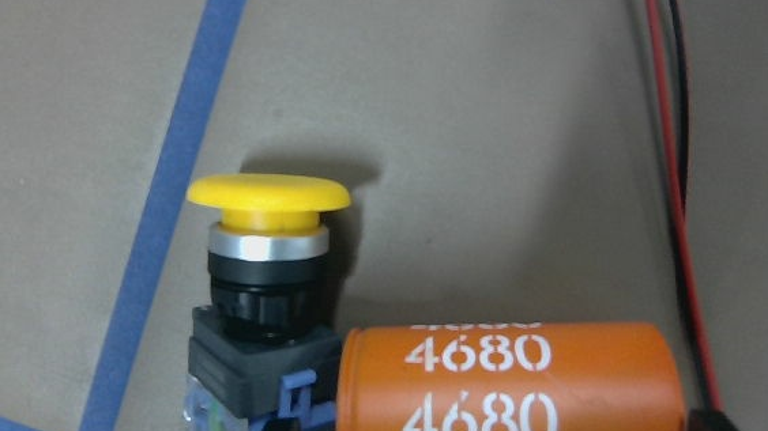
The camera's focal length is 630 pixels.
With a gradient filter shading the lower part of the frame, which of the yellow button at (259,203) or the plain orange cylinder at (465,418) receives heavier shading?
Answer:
the plain orange cylinder
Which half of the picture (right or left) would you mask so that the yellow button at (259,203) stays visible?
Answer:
right
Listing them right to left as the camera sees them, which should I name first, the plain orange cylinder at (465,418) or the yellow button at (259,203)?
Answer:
the plain orange cylinder
